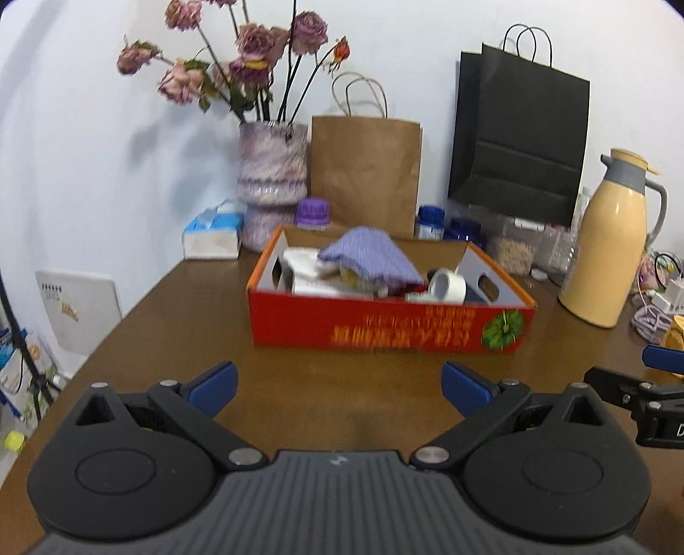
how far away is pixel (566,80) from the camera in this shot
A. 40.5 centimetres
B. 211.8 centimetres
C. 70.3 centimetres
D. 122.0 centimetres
A.

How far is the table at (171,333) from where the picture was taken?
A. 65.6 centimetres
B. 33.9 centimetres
B.

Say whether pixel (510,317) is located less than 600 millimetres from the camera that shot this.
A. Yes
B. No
A.

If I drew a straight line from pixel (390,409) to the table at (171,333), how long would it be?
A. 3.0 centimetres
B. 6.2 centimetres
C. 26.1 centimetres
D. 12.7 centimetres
C.

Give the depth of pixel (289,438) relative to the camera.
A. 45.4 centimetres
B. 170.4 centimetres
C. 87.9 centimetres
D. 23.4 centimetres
D.

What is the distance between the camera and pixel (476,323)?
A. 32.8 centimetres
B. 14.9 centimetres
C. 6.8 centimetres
A.

